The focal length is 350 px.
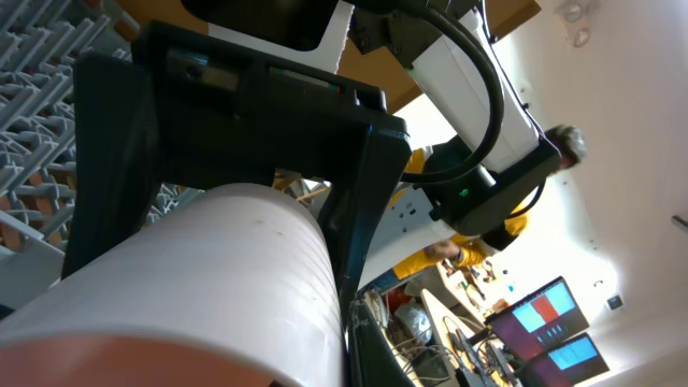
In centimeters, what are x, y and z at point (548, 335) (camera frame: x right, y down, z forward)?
(85.5, 59.4, 144.9)

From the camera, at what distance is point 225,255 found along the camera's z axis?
6.5 centimetres

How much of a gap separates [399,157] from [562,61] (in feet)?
9.266

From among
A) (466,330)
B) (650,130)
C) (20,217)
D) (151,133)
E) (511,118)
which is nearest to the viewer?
(151,133)

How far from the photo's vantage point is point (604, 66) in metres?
2.362

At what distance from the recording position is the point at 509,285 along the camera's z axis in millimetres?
3083

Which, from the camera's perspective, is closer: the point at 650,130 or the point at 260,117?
the point at 260,117

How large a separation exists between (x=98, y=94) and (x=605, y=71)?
10.016 feet

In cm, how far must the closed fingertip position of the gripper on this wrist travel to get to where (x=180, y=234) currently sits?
4.8

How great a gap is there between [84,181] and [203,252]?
0.061 metres

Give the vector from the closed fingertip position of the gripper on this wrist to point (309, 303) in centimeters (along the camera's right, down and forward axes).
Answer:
(-0.6, -1.3, -3.0)

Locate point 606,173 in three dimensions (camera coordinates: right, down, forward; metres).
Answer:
(2.041, -0.160, 2.690)

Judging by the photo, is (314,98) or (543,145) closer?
(314,98)

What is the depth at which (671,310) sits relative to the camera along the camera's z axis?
125.45 inches

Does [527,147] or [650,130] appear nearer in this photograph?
[527,147]

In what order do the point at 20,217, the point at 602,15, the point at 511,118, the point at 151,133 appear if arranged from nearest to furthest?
1. the point at 151,133
2. the point at 511,118
3. the point at 20,217
4. the point at 602,15

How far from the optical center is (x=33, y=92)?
1.424ft

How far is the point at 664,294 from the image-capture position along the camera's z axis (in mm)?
3121

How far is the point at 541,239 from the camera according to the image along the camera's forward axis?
2954 millimetres

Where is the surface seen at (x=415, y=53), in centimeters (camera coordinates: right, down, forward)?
(4.6, -9.2, 22.7)

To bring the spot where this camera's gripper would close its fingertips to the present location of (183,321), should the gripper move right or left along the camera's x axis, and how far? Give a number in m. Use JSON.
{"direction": "left", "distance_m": 0.020}

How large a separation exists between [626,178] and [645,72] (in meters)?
0.802

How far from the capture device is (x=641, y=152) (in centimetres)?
260.1

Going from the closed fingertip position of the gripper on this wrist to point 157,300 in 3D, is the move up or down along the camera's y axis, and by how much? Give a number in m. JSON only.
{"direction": "up", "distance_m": 0.019}

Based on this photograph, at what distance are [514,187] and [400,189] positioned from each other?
13.0 cm

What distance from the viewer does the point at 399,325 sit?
290.0cm

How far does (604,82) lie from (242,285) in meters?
3.081
